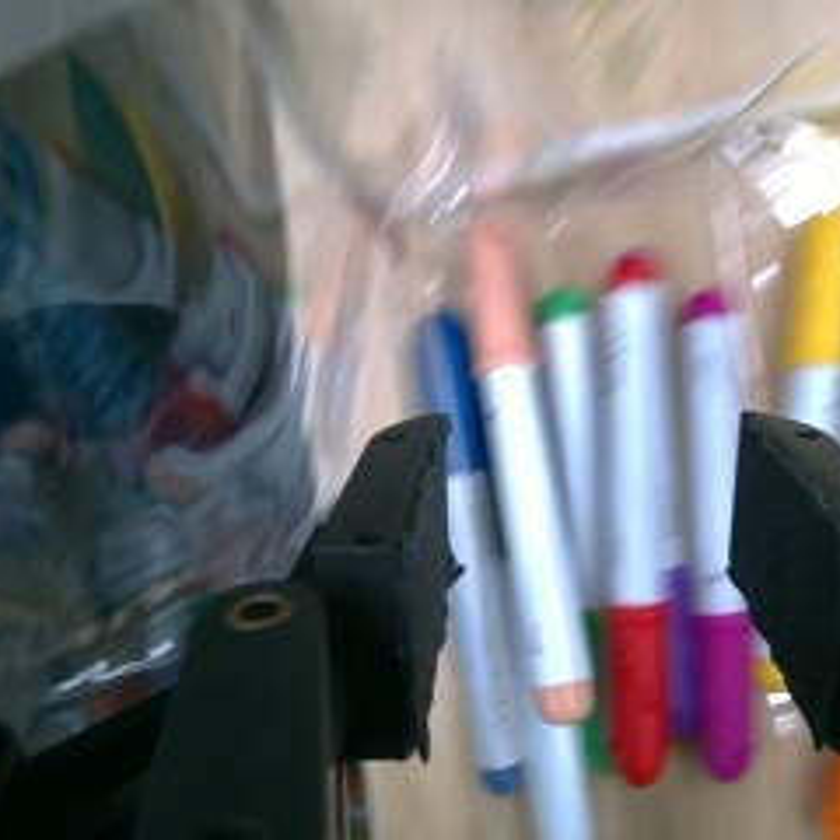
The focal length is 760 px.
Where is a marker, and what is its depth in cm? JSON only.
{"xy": [481, 635], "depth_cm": 20.9}
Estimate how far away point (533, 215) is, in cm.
22.8
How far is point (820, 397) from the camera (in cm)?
20.8
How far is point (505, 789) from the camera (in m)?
0.210
